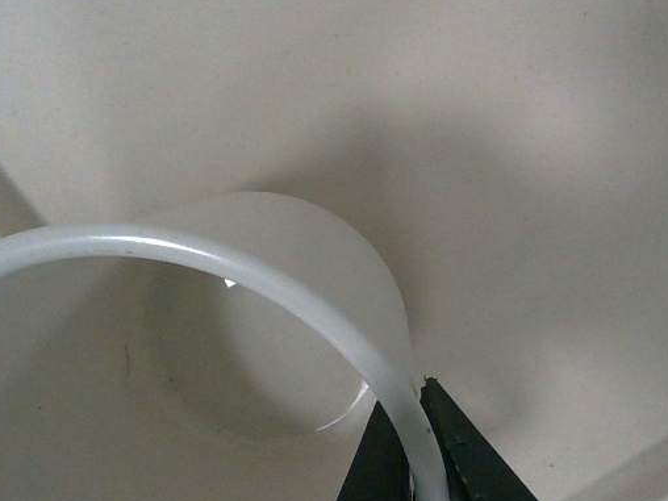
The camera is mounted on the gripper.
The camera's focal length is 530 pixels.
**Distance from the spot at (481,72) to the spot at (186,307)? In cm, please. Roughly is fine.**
Best guess: 12 cm.

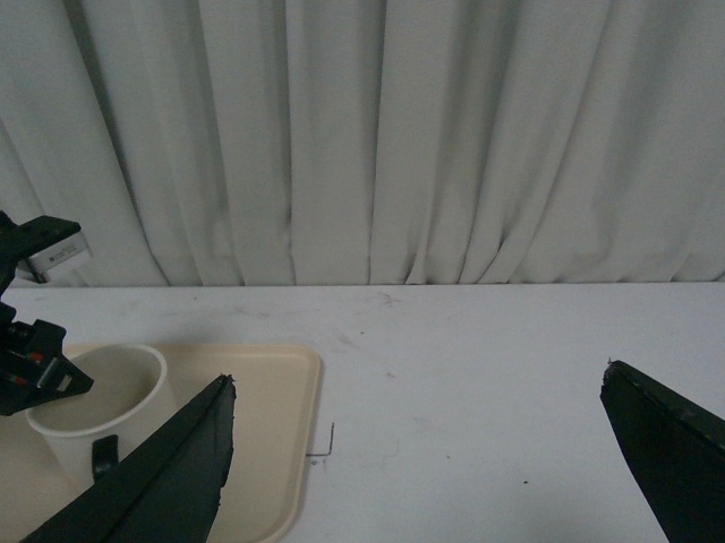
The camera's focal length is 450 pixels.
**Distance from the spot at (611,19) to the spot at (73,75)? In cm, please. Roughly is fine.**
Best guess: 54 cm.

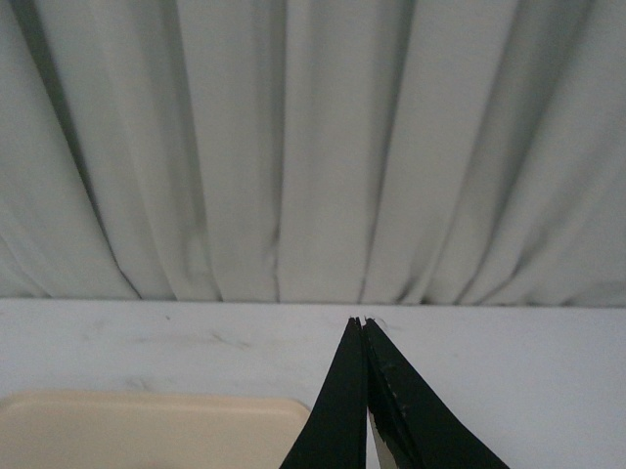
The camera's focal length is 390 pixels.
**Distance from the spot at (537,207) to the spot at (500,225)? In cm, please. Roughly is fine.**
Best guess: 4 cm.

